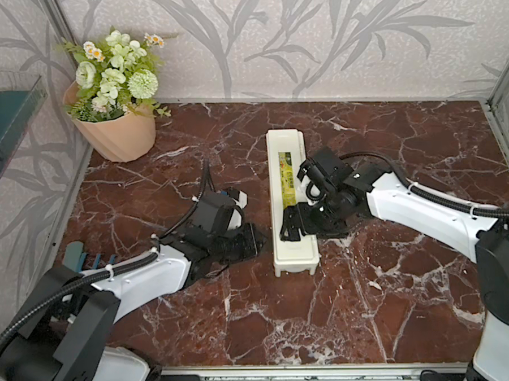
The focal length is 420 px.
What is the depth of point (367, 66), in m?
1.192
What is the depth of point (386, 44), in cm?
112.9
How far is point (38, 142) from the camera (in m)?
0.986
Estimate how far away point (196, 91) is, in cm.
125.3
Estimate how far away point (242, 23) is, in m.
1.077
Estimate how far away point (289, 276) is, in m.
0.903
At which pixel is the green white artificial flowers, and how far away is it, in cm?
(115, 78), 88.0 cm
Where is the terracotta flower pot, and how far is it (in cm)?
(130, 136), 97.0 cm
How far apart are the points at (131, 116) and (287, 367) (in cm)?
62.7
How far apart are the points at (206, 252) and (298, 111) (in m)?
0.614
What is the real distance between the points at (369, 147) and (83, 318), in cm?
83.9
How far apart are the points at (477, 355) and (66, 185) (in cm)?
101.0
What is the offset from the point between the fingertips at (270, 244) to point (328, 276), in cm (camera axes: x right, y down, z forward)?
12.7, 7.3, 1.3
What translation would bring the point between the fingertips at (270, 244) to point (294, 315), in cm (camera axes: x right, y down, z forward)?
5.2, 13.6, -4.0
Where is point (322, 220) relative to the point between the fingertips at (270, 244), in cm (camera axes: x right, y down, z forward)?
9.8, -7.4, -12.5
